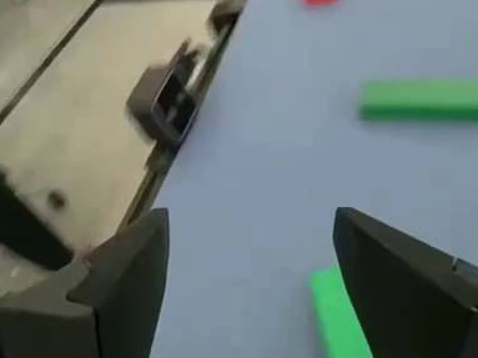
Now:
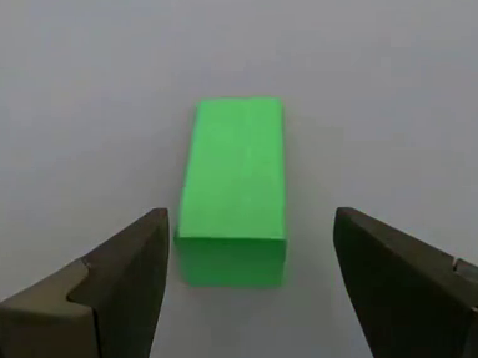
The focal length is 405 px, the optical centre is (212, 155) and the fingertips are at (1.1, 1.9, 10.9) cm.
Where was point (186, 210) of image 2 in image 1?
[331, 355]
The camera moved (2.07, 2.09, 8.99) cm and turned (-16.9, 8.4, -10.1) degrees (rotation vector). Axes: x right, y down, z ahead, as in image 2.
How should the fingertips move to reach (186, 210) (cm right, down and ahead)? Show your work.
Same point in image 1: (331, 355)
Lens distortion: small
Without the rotation = (331, 355) rotated by (16.9, -8.4, 10.1) degrees = (238, 230)
Parallax in x = 238 - 186 = 52 px
Pixels from centre = 238 - 212 = 26 px
Depth = (focal length · move right - pixels from centre · move ahead) / parallax = (405 · 2.07 - 26 · 8.99) / 52 = (838.35 - 233.74) / 52 = 604.61 / 52 = 11.6 cm
Right of the camera = (x - centre x) · depth / focal length = (186 - 212) · 11.6 / 405 = -0.7 cm
Down from the camera = (y - centre y) · depth / focal length = (210 - 155) · 11.6 / 405 = 1.6 cm
Offset = (right, down, depth) - fingertips = (-0.7, 1.6, 11.6) - (1.1, 1.9, 10.9) = (-1.8, -0.3, 0.7) cm
Between the fingers? maybe
